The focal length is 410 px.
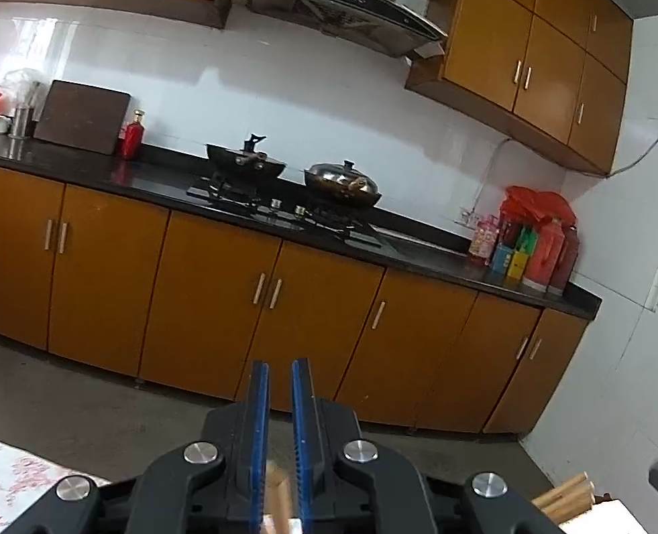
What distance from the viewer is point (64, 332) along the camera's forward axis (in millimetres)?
1294

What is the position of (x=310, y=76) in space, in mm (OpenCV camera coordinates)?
(-69, -873, 1752)

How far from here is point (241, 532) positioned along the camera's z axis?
6.3 centimetres

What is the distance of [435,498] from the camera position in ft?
0.239

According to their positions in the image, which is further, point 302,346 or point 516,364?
point 516,364

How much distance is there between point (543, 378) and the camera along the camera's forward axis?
1.798 metres

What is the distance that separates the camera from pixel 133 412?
1309 mm

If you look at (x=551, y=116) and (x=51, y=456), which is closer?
(x=51, y=456)

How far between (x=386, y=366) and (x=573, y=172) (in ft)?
5.316

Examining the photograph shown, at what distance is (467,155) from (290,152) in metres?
0.914

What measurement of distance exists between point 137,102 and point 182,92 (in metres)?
0.214

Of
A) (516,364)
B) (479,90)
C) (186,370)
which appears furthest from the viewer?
(516,364)

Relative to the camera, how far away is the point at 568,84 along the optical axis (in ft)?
5.288

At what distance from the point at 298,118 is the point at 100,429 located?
4.974 ft

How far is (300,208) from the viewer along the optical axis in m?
1.539

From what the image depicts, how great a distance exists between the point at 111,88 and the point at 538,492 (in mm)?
2739

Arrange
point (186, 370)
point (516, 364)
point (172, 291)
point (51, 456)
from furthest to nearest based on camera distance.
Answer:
point (516, 364) → point (186, 370) → point (172, 291) → point (51, 456)

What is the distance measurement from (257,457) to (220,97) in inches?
73.41

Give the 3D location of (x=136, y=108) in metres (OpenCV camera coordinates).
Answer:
(-0.852, -0.726, 1.626)

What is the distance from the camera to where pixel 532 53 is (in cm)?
153.4

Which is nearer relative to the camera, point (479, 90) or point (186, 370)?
point (186, 370)

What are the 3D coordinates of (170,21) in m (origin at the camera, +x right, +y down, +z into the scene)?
(-0.690, -1.129, 1.548)

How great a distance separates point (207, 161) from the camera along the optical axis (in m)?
1.750
